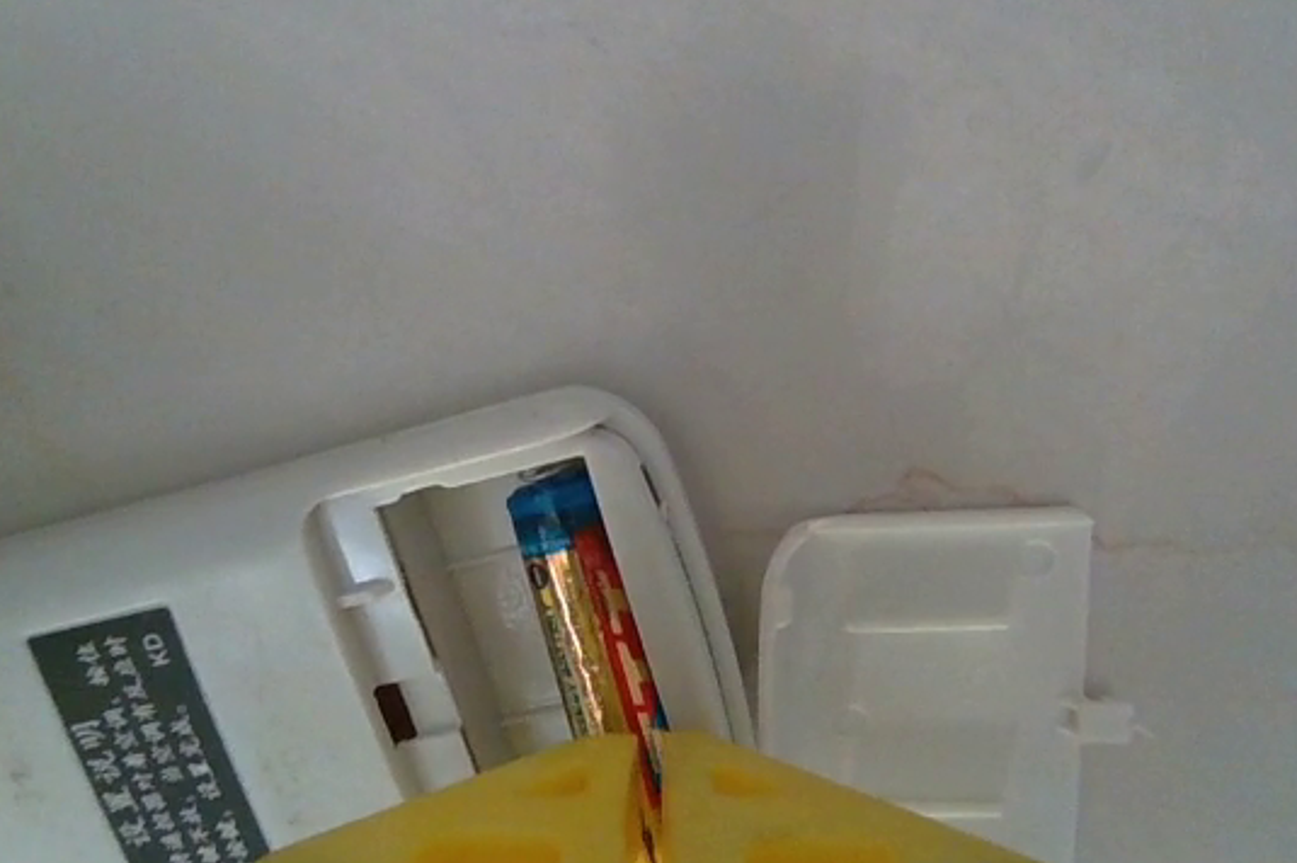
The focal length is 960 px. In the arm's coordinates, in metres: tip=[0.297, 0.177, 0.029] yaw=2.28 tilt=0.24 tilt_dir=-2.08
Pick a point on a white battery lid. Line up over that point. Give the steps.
White battery lid: pixel (920, 633)
Going straight down, the gripper lands at: (662, 693)
Error right in the picture ~ 0.028 m
Error up in the picture ~ 0.009 m
Picture right, in the arm's axes = (cos(yaw), sin(yaw)) = (cos(2.28), sin(2.28)) = (-0.651, 0.759)
Picture up, in the arm's axes = (-sin(yaw), cos(yaw)) = (-0.759, -0.651)
Move = error right * picture right + error up * picture up = 0.028 * (-0.651, 0.759) + 0.009 * (-0.759, -0.651) = (-0.025, 0.015) m
Target = tip + move = (0.297, 0.177) + (-0.025, 0.015) = (0.272, 0.192) m
Distance to move = sqrt((-0.025)**2 + 0.015**2) = 0.029 m
Already lined up (within 0.02 m)? 0.029 >= 0.02, so no
